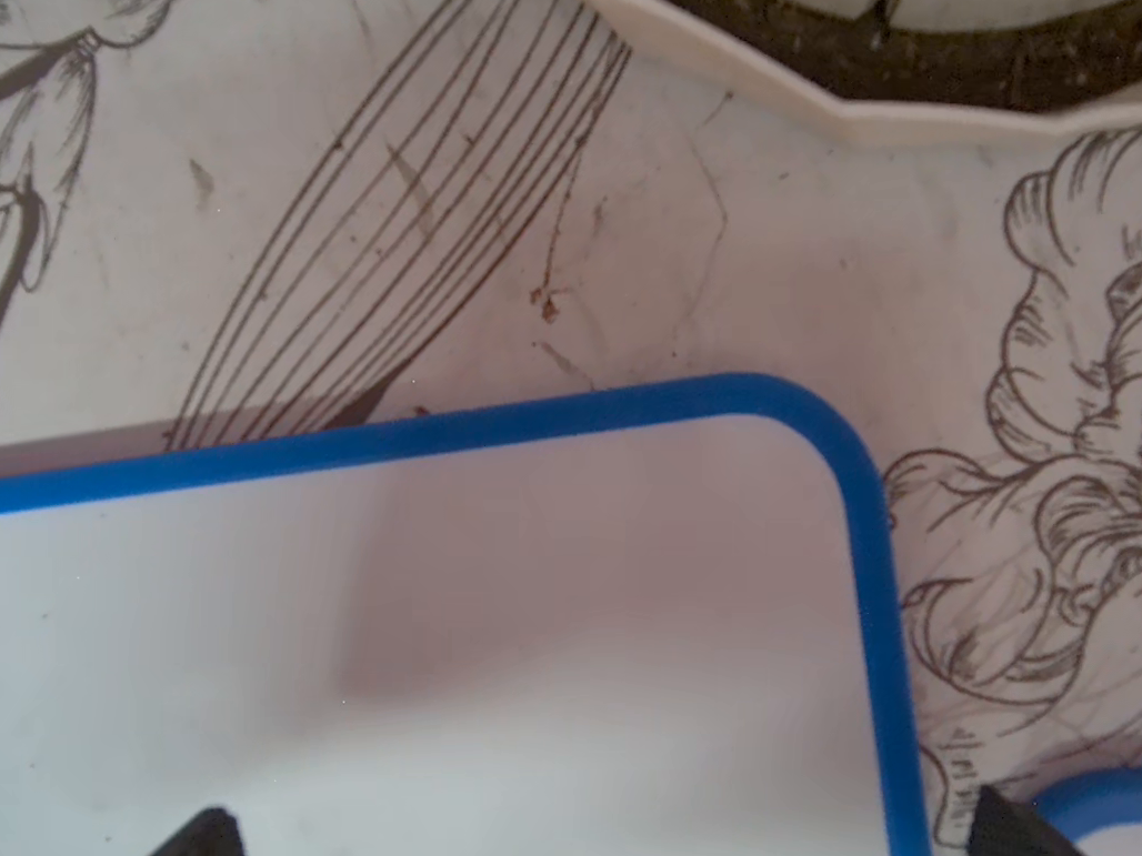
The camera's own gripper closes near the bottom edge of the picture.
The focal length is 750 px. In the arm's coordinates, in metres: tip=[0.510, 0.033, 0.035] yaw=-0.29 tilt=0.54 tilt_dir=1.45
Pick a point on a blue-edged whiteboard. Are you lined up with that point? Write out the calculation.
Blue-edged whiteboard: pixel (510, 651)
Spot straight below the gripper: (625, 788)
Gap right in the image ≈ -0.018 m
Gap up in the image ≈ 0.020 m
Image right, in the arm's axes = (cos(yaw), sin(yaw)) = (cos(-0.29), sin(-0.29)) = (0.958, -0.286)
Image up, in the arm's axes = (-sin(yaw), cos(yaw)) = (0.286, 0.958)
Move = gap right × image right + gap up × image up = -0.018 × (0.958, -0.286) + 0.020 × (0.286, 0.958) = (-0.012, 0.024) m
Goal = tip + move = (0.510, 0.033) + (-0.012, 0.024) = (0.498, 0.057) m
Length of the move = √((-0.012)² + 0.024²) = 0.027 m
Lined up (within 0.02 m)? 0.027 ≥ 0.02, so no
